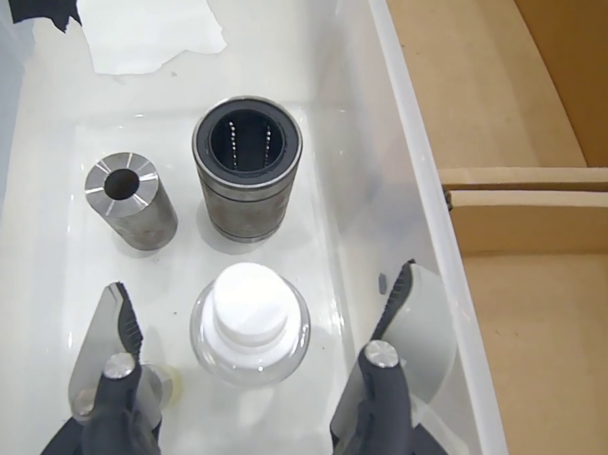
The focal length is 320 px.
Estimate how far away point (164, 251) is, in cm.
20.9
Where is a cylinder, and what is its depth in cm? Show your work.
Position in the image: (125, 190)
Edges: (99, 161), (172, 237)
Size in the image = √((172 - 99)² + (237 - 161)²) = 105 px
Physical size ≈ 5.8 cm
Distance from the camera = focal length × physical size / size in the image = 320 × 5.8 / 105 = 17.7 cm
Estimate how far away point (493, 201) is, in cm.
14.7
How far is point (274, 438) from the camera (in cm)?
18.5
